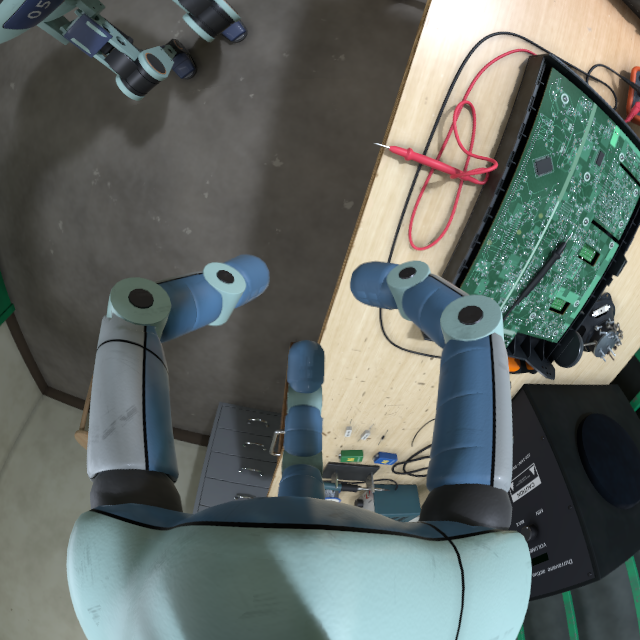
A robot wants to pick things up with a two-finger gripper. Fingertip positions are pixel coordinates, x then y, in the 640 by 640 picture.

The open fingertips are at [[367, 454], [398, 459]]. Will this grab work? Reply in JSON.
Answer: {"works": true}

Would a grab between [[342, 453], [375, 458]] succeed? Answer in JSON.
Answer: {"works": false, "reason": "finger_hits_object"}

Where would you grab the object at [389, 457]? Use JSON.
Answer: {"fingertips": [[368, 451], [401, 458]]}

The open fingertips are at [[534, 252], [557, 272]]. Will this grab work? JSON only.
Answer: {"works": true}

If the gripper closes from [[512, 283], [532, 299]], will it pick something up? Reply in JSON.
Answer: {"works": true}

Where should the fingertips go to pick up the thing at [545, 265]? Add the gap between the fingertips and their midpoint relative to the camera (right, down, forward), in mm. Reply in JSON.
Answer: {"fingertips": [[529, 262], [547, 281]], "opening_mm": 48, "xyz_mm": [257, -56, 294]}

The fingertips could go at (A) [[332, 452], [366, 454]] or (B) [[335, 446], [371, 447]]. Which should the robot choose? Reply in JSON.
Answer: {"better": "A", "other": "misses"}

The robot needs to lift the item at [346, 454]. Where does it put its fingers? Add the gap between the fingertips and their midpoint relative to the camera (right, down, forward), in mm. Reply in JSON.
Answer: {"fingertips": [[330, 452], [369, 454]], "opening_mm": 82, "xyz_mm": [61, 269, 578]}

